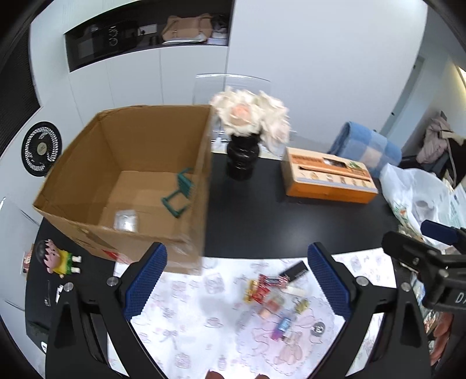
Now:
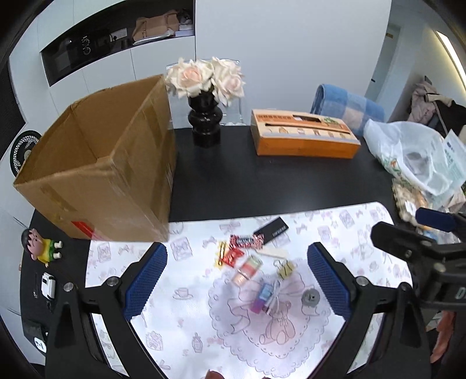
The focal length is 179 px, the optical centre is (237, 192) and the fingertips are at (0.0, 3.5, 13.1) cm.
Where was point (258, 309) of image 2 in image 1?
[277, 337]
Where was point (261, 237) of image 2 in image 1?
[286, 278]
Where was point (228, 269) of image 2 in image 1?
[255, 304]
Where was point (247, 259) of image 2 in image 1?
[272, 297]
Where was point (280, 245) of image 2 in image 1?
[299, 285]
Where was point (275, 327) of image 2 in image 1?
[287, 351]
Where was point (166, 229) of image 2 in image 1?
[200, 263]
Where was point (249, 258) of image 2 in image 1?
[274, 295]
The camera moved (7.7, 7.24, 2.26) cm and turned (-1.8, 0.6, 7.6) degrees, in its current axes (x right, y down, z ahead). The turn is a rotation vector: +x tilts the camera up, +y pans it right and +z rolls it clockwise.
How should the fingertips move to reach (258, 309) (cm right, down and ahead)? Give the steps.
Same point in image 1: (277, 337)
Lens distortion: too large to triangulate
Depth by eye ~ 24.7 cm
Right of the camera ~ 3.5 cm
Down from the camera ~ 19.1 cm
From the fingertips = (right, down, depth) - fingertips = (3.5, 19.1, 24.7) - (0.0, 3.5, 13.1) = (3.5, 15.6, 11.6) cm
Between the fingers? no
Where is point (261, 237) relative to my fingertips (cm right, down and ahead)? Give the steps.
Same point in image 1: (286, 278)
Lens distortion: too large to triangulate
Depth by eye ~ 31.7 cm
Right of the camera ~ 4.4 cm
Down from the camera ~ 8.1 cm
From the fingertips = (right, down, depth) - fingertips = (4.4, 8.1, 31.7) - (0.0, 3.5, 13.1) = (4.4, 4.6, 18.6) cm
Between the fingers? no
